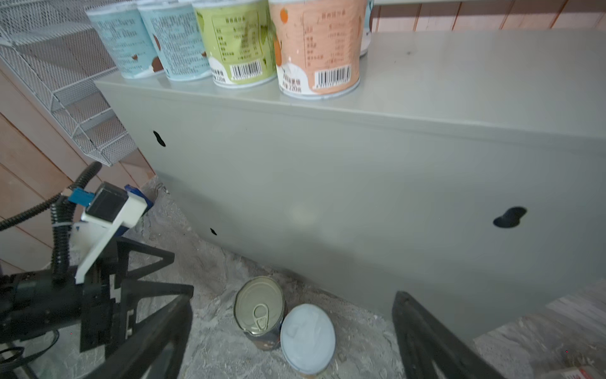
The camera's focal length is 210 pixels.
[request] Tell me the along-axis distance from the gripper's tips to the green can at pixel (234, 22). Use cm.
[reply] 15.0 cm.
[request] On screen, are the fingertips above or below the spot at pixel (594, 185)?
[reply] Below.
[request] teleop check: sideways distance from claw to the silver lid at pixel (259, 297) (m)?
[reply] 0.038 m to the left.
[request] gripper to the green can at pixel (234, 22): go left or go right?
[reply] Left.
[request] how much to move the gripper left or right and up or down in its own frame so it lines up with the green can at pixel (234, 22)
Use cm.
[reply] 4.1 cm to the left / 12.1 cm up.
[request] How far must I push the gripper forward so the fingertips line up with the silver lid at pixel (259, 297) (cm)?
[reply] 14.6 cm.
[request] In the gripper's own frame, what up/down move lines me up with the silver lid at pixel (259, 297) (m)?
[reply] 0.189 m down.
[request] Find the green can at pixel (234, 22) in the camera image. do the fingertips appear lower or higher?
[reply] Lower.
